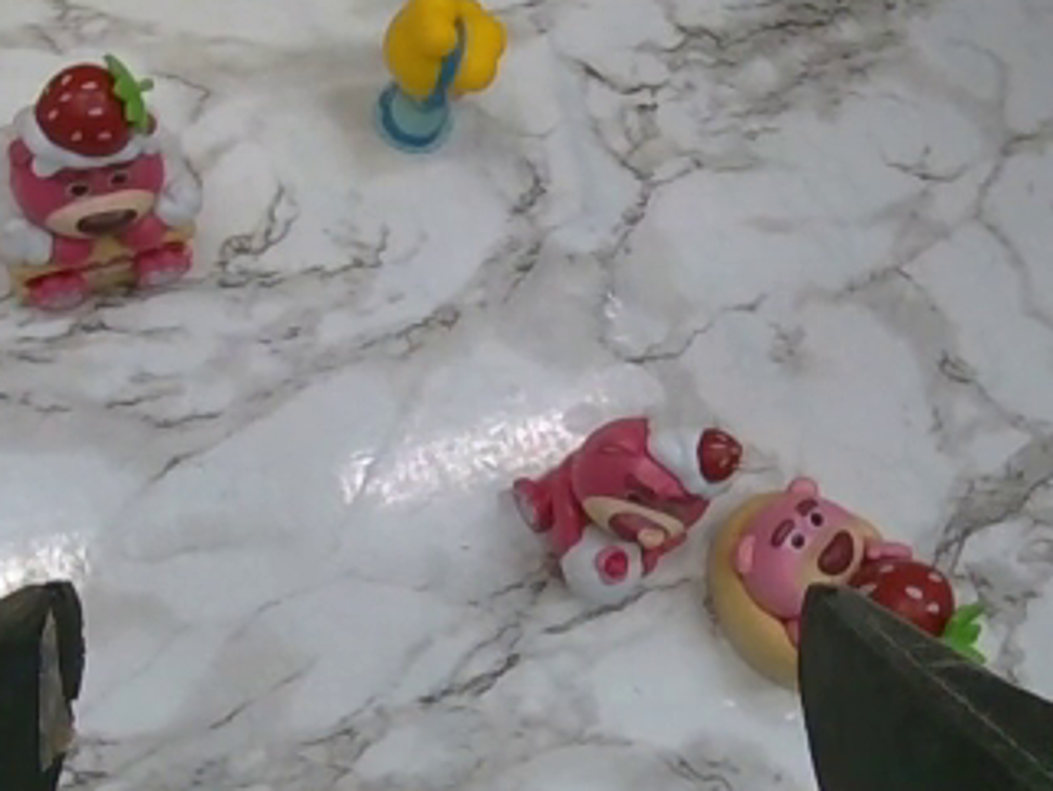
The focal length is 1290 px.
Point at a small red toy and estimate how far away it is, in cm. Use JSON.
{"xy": [629, 491], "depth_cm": 32.6}
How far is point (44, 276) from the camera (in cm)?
32.8
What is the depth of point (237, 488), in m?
0.346
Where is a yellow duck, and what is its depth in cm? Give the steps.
Position in the image: (426, 31)
Edge pixels: (410, 96), (475, 2)
Size in pixels = sqrt((475 - 410)^2 + (96 - 2)^2) = 114 px
True size: about 3.1 cm
Depth = focal length * true size / size in pixels = 1290 * 3.1 / 114 = 35.1 cm
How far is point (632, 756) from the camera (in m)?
0.361
